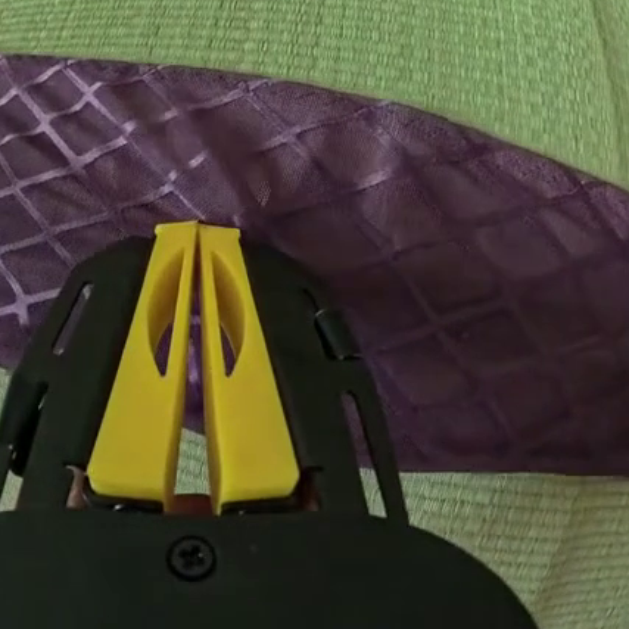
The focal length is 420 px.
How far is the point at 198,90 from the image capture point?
0.562ft

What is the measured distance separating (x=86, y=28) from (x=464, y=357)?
0.849 ft

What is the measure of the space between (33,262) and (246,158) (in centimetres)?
11.2

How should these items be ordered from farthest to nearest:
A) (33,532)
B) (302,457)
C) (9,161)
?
(9,161) > (302,457) > (33,532)

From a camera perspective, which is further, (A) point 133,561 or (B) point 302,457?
(B) point 302,457

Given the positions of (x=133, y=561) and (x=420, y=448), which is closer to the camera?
(x=133, y=561)

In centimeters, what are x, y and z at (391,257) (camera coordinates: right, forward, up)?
(3.1, 16.9, 2.2)

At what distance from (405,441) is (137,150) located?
17.2cm

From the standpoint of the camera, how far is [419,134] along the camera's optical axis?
0.17 metres

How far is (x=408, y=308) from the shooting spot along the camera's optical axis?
16.8 centimetres

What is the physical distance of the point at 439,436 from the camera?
17.0 cm

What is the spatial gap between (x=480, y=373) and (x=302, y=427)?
0.12m

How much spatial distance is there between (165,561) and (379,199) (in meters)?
0.15

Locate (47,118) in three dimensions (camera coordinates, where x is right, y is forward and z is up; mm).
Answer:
(-134, 167, 100)

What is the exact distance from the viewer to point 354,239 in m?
0.17

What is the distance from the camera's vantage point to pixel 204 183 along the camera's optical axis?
6.60 inches

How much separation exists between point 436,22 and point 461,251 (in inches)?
4.67

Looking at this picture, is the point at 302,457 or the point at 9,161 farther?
the point at 9,161

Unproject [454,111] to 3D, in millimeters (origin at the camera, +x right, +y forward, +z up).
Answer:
(70, 178, 90)

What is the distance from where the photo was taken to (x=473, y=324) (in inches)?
6.60

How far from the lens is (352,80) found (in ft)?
0.59

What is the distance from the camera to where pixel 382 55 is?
17.9 cm

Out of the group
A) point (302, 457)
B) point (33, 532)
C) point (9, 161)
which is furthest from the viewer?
point (9, 161)
